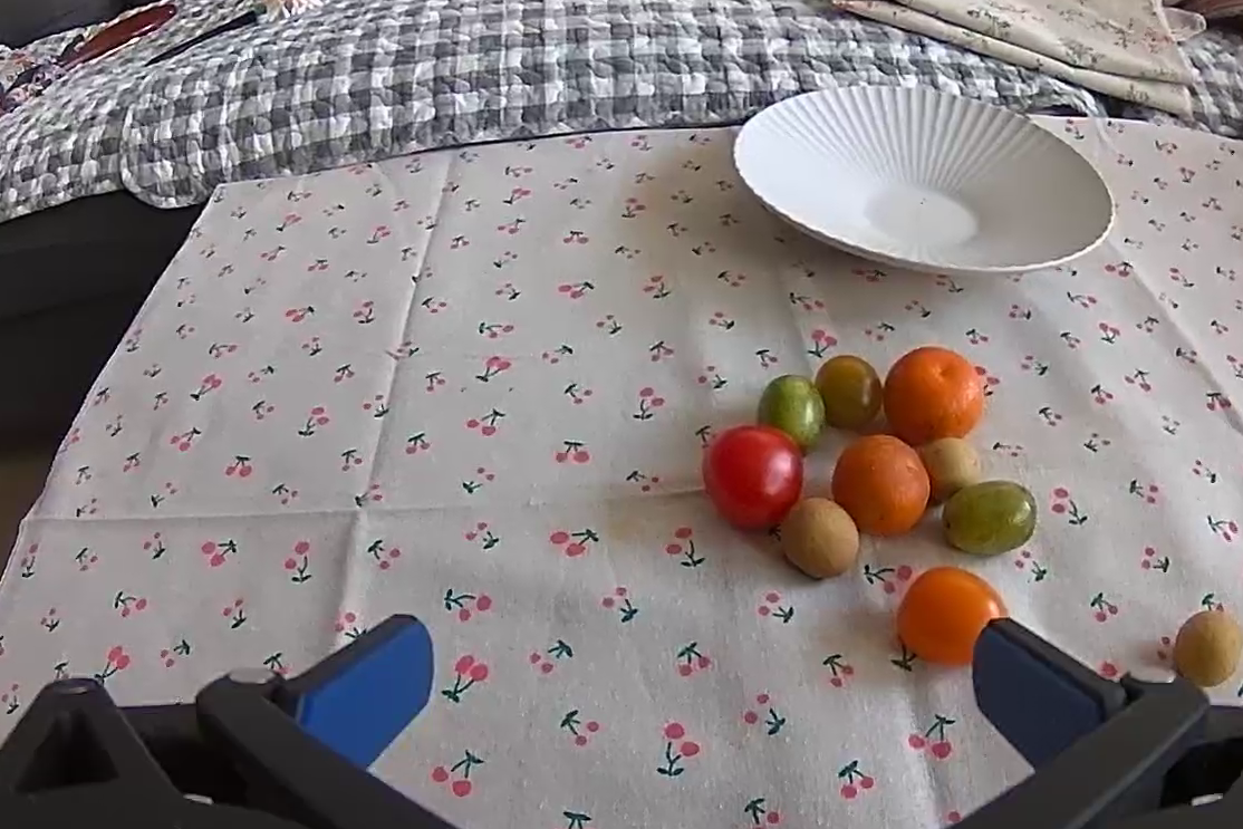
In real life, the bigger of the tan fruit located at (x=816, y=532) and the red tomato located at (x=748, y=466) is the red tomato.
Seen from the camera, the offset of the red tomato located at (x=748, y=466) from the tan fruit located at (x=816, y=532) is 0.023 m left, 0.022 m up and 0.011 m forward.
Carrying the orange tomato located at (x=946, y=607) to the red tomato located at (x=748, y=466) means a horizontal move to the left in the frame.
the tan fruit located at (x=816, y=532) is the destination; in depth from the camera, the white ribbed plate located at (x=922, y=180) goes closer
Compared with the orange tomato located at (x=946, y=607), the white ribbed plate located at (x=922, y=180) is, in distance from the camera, farther.
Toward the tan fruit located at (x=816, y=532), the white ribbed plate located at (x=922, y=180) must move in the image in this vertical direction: down.
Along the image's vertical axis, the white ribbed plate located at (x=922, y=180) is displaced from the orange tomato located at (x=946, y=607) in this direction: up.
